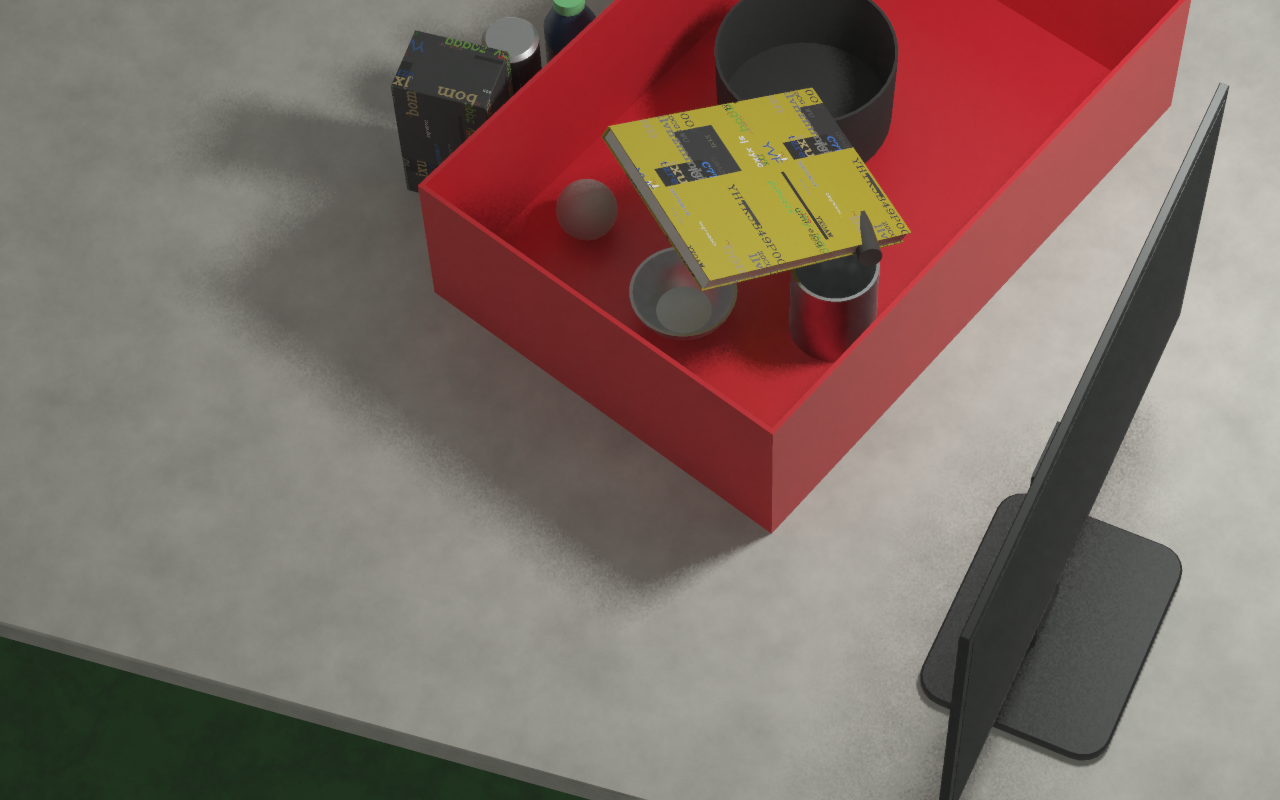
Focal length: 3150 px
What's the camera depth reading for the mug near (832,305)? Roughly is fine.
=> The mug near (832,305) sits about 2.8 m away.
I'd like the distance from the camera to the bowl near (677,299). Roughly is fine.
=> It's about 2.9 m away.
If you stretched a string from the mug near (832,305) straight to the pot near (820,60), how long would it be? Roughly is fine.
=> I'd say 0.3 m.
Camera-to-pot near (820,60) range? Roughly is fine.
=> I'd estimate 3.0 m.
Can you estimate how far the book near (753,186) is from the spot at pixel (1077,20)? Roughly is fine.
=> Close to 0.4 m.
